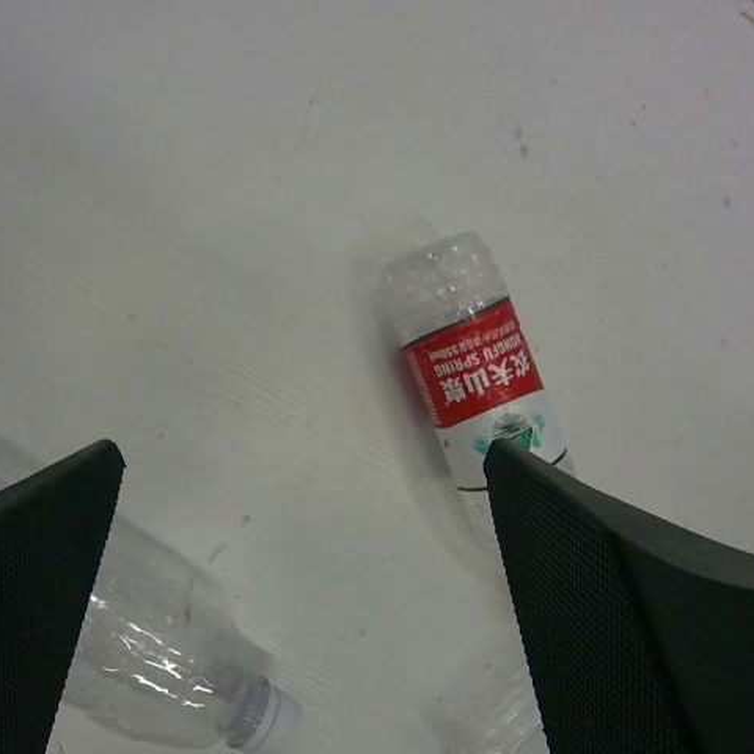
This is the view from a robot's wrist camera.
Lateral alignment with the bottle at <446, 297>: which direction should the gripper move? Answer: right
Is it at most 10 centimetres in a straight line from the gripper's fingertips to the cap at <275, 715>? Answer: nope
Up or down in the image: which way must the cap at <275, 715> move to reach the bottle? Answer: up
